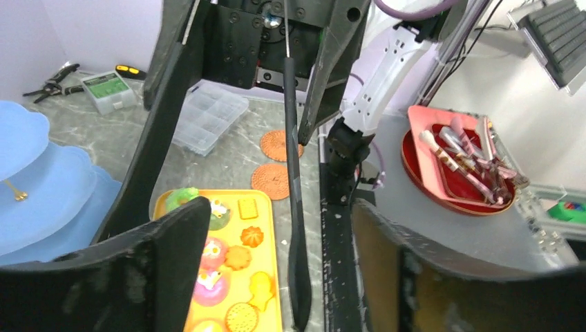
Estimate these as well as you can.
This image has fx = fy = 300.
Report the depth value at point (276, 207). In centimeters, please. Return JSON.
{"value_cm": 61.9}
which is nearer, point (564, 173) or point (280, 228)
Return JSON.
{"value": "point (280, 228)"}
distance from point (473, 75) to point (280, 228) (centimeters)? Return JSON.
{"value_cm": 87.3}
